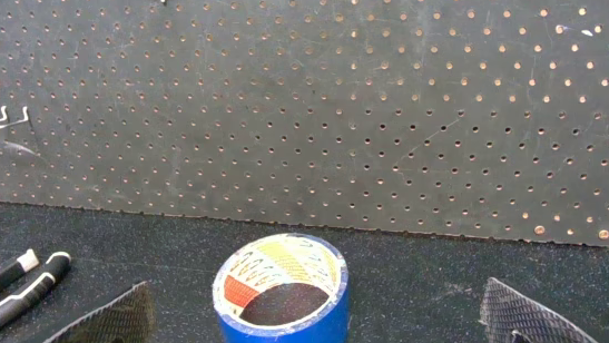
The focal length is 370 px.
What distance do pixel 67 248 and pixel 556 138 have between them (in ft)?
1.504

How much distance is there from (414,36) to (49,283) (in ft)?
1.208

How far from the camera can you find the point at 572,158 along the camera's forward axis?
0.948 ft

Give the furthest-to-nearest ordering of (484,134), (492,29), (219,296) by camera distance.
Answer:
1. (484,134)
2. (492,29)
3. (219,296)

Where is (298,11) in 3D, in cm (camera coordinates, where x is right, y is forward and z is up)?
(-0.4, 29.8, 13.0)

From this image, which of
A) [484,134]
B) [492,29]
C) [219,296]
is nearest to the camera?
[219,296]

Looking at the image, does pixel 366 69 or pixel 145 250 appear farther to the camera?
pixel 145 250

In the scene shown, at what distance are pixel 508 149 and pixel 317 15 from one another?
0.634 feet

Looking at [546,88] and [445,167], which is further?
[445,167]

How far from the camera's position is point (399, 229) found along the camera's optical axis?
350 mm

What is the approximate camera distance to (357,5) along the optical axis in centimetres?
28.6

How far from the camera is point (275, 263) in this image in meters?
0.291

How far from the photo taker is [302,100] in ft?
1.068

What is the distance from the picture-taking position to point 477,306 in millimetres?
271

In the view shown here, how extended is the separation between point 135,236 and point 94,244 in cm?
3.9

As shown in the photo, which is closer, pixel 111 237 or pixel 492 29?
pixel 492 29

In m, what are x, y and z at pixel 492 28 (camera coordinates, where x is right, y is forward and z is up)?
(0.142, 0.269, 0.108)

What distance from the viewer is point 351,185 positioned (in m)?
0.344

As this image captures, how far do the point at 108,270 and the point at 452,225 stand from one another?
31.9 cm

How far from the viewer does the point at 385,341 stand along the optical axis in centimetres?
25.3

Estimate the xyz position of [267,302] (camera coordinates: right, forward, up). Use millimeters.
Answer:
(-29, 291, -104)

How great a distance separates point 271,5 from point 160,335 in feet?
0.896

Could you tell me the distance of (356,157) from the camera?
1.093 feet
